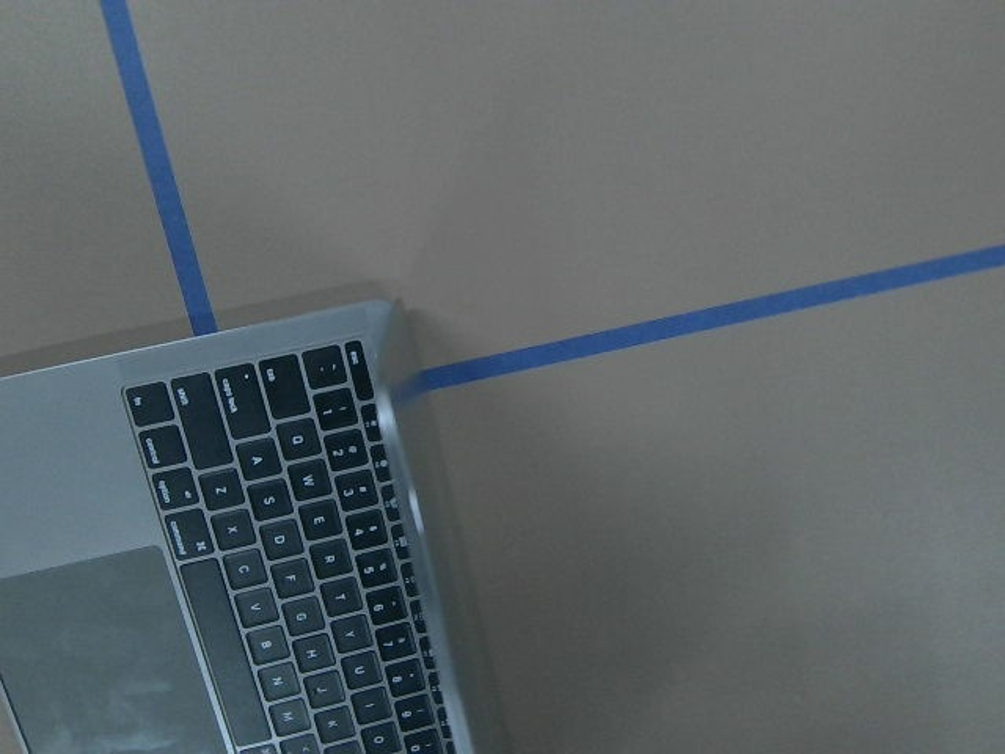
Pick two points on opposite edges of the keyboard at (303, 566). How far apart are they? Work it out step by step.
Physical size ≈ 9.6 cm
Endpoints: (185, 593), (407, 543)
Size in pixels = sqrt((407 - 185)^2 + (593 - 543)^2) = 228 px
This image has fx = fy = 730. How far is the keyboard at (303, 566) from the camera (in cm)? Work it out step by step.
Depth = focal length * physical size / size in pixels = 730 * 9.6 / 228 = 30.7 cm
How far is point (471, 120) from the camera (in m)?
0.310
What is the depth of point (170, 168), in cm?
29.5
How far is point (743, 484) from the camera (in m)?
0.354
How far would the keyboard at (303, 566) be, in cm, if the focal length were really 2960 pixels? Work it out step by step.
Depth = focal length * physical size / size in pixels = 2960 * 9.6 / 228 = 124.6 cm
